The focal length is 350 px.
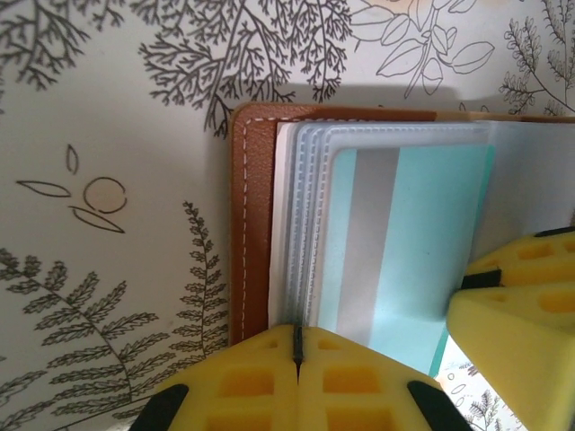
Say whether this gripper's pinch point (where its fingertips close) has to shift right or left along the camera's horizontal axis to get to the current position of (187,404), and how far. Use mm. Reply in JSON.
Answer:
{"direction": "left", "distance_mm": 19}

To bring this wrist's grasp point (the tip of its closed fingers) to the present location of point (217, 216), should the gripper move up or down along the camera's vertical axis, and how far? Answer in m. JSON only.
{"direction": "up", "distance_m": 0.034}

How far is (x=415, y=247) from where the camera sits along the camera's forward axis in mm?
98

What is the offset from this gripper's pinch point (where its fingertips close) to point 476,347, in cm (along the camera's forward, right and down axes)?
(0.8, 5.3, 0.4)

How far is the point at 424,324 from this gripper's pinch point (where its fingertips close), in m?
0.045

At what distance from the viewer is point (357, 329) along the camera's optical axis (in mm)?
98

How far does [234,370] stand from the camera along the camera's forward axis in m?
0.071

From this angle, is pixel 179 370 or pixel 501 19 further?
pixel 501 19

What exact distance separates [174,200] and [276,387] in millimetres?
42

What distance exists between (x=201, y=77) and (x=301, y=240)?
4.1cm

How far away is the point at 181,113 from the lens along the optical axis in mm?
70

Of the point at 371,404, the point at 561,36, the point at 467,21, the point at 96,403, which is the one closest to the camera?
the point at 371,404

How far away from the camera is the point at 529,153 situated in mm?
123

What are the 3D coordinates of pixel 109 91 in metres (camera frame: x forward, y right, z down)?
(0.062, -0.032, -0.022)

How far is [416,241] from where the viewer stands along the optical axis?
0.319 feet

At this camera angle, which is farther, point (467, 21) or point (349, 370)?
point (467, 21)

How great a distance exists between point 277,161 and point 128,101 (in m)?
0.031

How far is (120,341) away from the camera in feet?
0.252

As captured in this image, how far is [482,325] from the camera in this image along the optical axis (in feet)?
0.324

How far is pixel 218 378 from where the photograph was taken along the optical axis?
6.8cm

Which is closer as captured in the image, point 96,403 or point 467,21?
point 96,403

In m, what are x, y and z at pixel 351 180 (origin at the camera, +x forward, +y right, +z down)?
(0.081, 0.014, -0.008)

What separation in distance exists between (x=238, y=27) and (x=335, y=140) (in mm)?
30

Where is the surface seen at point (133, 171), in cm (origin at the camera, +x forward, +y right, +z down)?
(6.8, -3.1, -0.9)

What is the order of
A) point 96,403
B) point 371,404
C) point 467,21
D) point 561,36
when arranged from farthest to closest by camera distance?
point 561,36 → point 467,21 → point 96,403 → point 371,404

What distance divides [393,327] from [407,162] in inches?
1.99

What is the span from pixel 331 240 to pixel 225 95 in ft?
0.132
